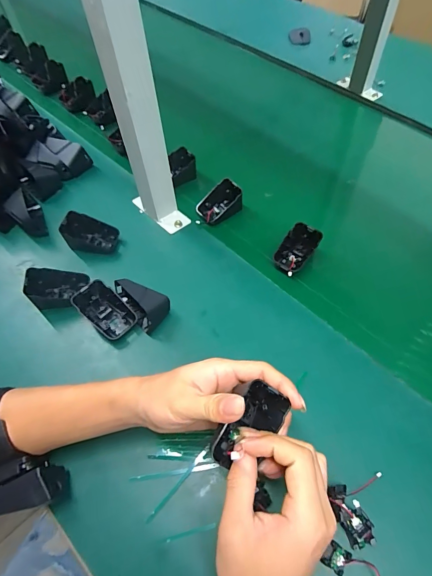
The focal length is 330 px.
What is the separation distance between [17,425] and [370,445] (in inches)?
13.23

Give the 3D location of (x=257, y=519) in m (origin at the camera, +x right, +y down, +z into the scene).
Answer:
(0.028, 0.155, 0.206)

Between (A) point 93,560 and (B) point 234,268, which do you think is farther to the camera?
(B) point 234,268

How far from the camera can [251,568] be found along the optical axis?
7.40 inches

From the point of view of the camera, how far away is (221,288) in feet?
1.513

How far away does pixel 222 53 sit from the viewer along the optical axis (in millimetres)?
929

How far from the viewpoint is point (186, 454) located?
1.086 ft

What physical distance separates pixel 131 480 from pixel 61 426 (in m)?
0.087

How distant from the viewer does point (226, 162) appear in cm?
65.0

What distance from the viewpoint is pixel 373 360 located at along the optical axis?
381 millimetres

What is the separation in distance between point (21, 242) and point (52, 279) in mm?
124

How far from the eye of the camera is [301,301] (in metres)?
0.445

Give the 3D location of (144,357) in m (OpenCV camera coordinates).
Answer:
(-0.085, 0.087, 0.411)

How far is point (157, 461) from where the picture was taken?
329mm

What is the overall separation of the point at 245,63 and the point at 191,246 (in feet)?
2.034

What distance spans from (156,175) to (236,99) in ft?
1.325

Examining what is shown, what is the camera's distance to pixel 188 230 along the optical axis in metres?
0.538

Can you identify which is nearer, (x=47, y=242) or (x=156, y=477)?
(x=156, y=477)

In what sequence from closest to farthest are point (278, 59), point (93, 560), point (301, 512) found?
1. point (301, 512)
2. point (93, 560)
3. point (278, 59)

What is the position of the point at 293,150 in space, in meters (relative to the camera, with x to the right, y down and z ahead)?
(0.154, -0.261, 0.663)

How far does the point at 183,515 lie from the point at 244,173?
53.8 centimetres

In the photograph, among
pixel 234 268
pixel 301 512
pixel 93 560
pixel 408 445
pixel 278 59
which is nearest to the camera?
pixel 301 512

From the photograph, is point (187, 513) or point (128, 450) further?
point (128, 450)
